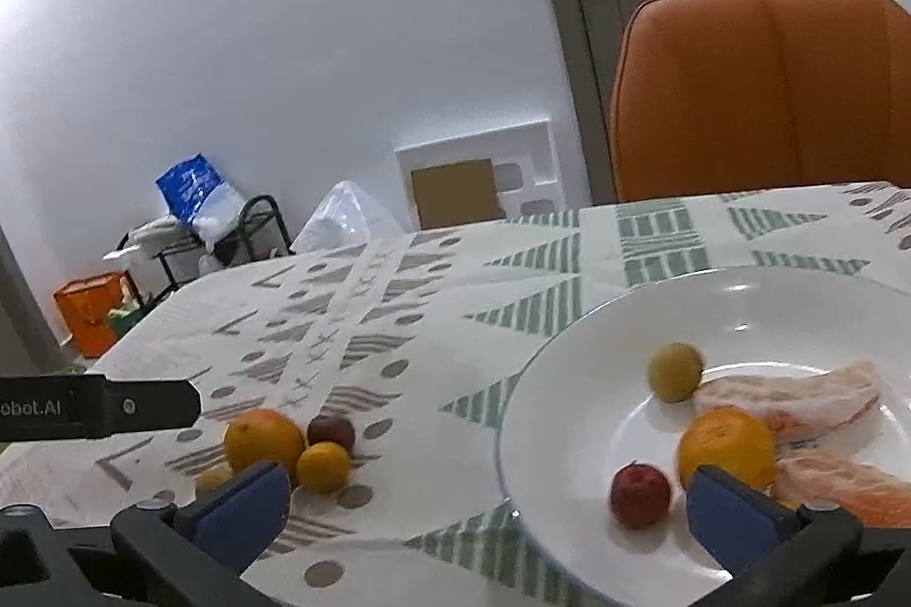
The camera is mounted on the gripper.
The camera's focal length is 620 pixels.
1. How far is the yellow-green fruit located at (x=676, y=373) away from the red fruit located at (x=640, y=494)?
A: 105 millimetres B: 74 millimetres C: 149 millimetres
B
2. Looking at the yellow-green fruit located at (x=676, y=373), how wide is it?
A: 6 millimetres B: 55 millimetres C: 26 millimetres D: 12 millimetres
C
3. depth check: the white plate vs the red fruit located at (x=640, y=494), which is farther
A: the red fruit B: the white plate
B
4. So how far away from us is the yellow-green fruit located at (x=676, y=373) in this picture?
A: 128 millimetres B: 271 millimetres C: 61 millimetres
B
